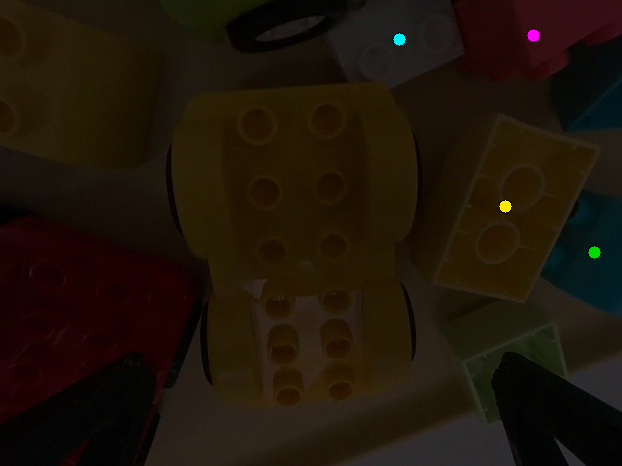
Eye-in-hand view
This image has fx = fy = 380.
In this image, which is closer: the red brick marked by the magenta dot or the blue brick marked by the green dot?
The red brick

